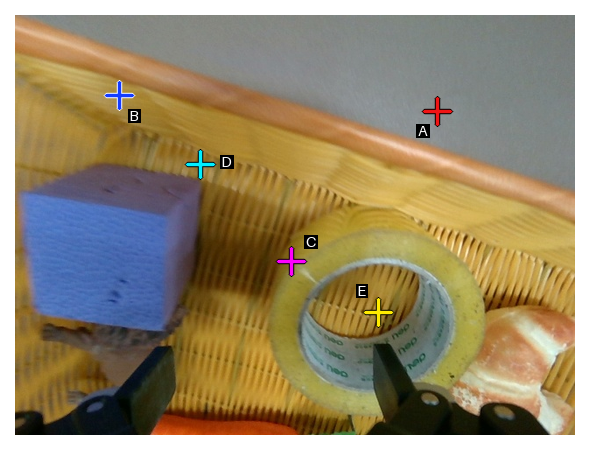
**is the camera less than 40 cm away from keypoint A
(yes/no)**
Yes.

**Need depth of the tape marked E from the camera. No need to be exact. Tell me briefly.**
It's about 22 cm away.

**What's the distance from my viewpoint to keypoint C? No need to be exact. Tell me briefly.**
The camera is 17 cm from keypoint C.

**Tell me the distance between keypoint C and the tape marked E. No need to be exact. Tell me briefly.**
approx 8 cm

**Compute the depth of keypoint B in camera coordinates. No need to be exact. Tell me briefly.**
Maybe 13 cm.

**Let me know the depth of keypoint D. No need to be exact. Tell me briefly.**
That's 19 cm.

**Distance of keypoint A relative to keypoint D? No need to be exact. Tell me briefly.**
Roughly 14 cm.

